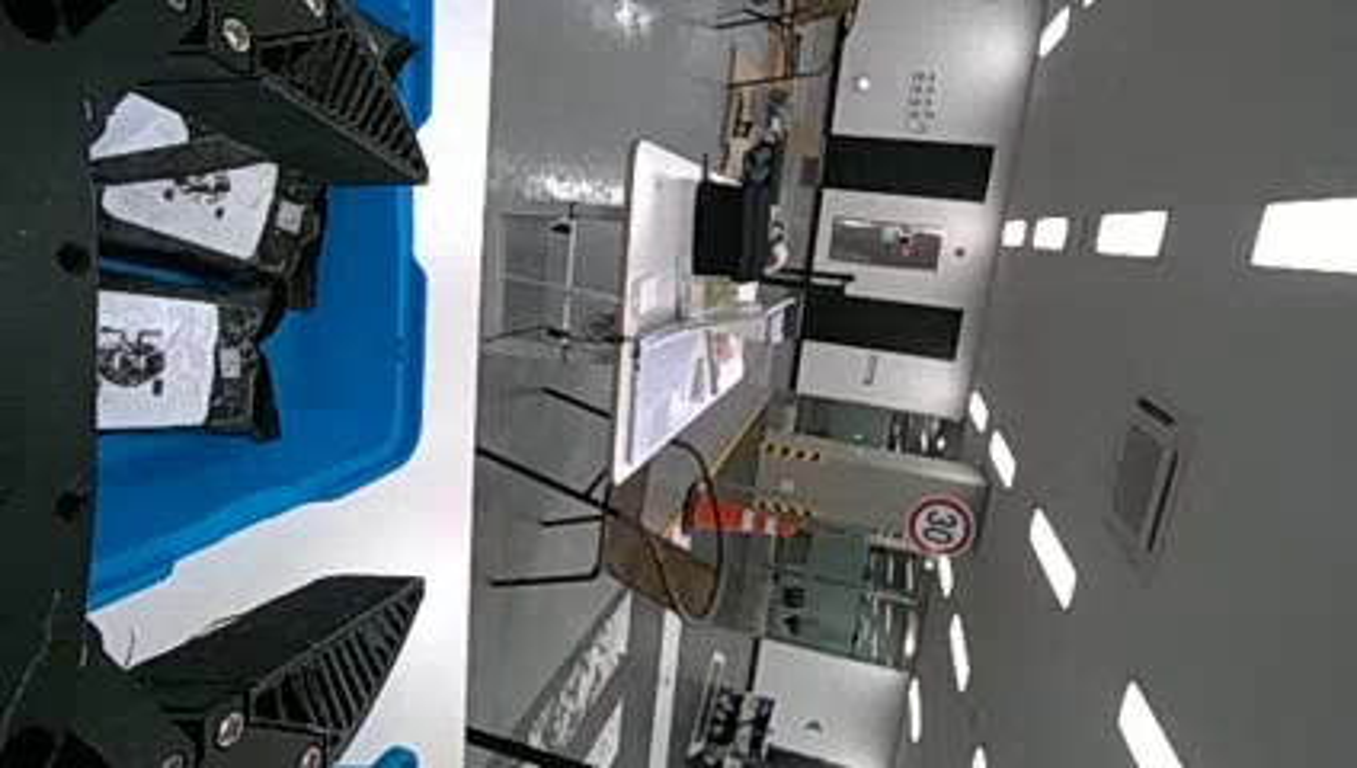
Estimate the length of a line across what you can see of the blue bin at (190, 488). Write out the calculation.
Physical size ≈ 21.6 cm
Edges: (111, 600), (422, 268)
Size in pixels = √((422 - 111)² + (600 - 268)²) = 455 px
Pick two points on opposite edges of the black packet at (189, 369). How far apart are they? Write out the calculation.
Physical size ≈ 6.1 cm
Edges: (186, 426), (194, 288)
Size in pixels = √((194 - 186)² + (426 - 288)²) = 138 px
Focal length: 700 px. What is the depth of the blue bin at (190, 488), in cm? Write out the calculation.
Distance = focal length · physical size / size in pixels = 700 · 21.6 / 455 = 33.2 cm
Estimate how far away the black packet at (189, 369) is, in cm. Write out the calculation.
Distance = focal length · physical size / size in pixels = 700 · 6.1 / 138 = 30.9 cm
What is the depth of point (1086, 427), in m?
5.10
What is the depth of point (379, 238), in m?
0.39
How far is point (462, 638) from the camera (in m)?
0.68
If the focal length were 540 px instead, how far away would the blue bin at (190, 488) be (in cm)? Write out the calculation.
Distance = focal length · physical size / size in pixels = 540 · 21.6 / 455 = 25.6 cm
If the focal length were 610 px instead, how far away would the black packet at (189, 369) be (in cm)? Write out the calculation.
Distance = focal length · physical size / size in pixels = 610 · 6.1 / 138 = 27.0 cm
